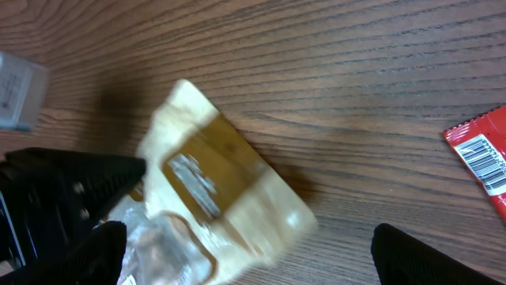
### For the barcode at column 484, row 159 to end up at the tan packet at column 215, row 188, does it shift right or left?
Left

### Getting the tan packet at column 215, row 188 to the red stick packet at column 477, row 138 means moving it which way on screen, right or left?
Right

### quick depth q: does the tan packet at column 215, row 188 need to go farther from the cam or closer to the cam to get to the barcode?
Closer

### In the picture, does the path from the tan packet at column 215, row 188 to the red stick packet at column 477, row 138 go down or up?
Up

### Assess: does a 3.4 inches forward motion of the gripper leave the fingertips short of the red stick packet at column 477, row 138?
No

